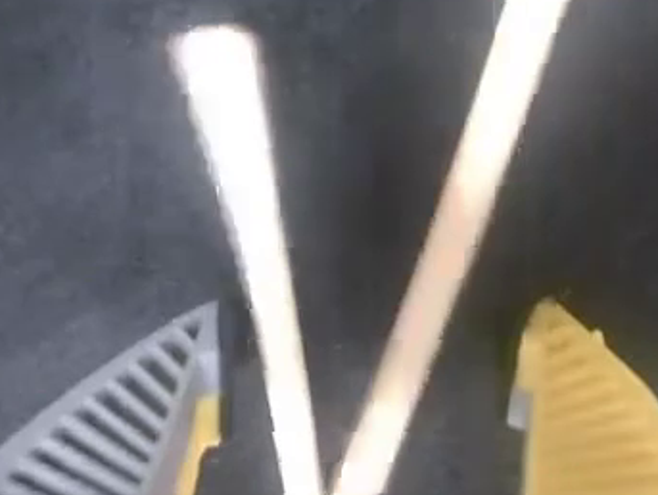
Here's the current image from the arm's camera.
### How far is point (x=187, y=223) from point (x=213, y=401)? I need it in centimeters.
Around 2.4 centimetres, point to point.

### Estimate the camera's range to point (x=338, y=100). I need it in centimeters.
That's 10.7 centimetres.

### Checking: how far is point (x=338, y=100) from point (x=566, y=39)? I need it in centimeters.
Estimated: 2.8 centimetres.

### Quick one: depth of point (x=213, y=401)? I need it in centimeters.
Maybe 11.4 centimetres.

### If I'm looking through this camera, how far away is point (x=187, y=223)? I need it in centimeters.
It's 11.8 centimetres away.

